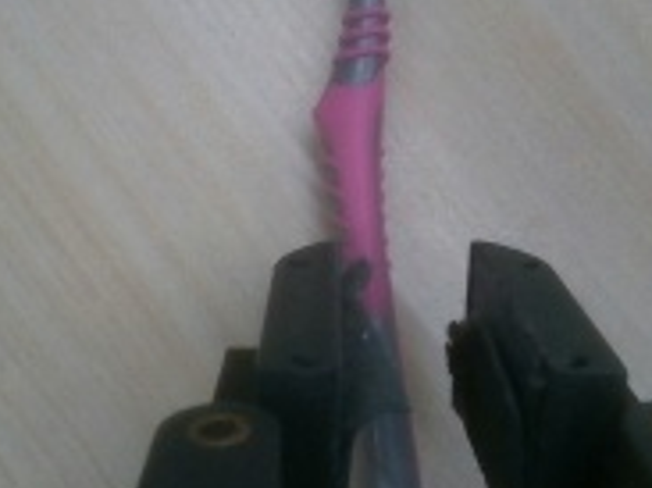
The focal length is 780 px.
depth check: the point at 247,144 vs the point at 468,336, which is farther The point at 247,144 is further away.
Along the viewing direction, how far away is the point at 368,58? Depth: 13.6 centimeters.
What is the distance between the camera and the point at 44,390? Approximately 12.8 centimeters.
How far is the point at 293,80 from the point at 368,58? The distance is about 1.4 centimeters.
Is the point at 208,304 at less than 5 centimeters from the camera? no
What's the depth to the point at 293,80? 13.8 centimeters from the camera.
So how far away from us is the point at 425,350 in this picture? Maybe 12.7 centimeters.
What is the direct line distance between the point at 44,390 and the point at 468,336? 7.4 centimeters
